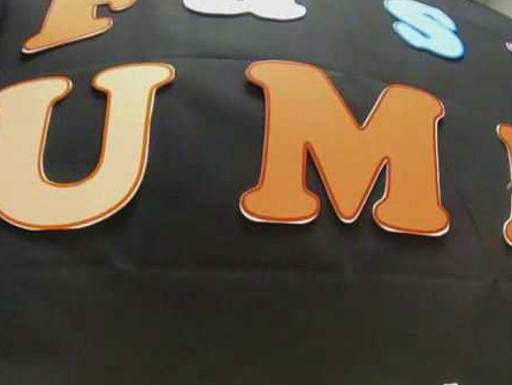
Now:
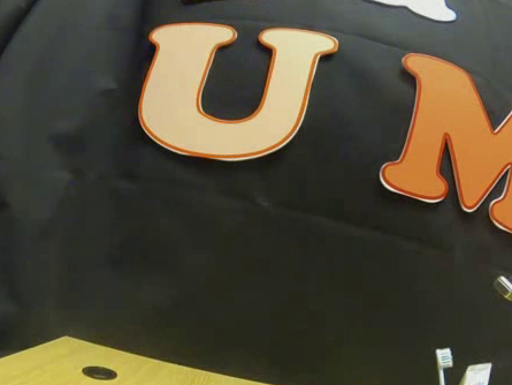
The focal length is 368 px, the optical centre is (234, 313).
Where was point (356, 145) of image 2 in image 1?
[208, 179]
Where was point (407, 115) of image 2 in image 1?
[260, 132]
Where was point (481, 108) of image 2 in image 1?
[341, 105]
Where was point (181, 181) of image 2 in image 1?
[39, 258]
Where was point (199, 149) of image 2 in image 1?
[49, 220]
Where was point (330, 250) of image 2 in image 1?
[205, 299]
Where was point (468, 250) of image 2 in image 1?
[359, 263]
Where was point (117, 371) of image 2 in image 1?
out of view
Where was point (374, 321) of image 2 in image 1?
[274, 362]
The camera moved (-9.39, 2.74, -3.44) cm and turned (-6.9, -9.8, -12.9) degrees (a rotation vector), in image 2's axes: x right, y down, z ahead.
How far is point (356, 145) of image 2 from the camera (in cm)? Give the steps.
Same point in image 1: (208, 179)
Lens distortion: too large to triangulate
Depth ~ 51.7 cm
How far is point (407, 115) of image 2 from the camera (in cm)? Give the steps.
Same point in image 1: (260, 132)
Lens distortion: too large to triangulate
Depth ~ 49.0 cm
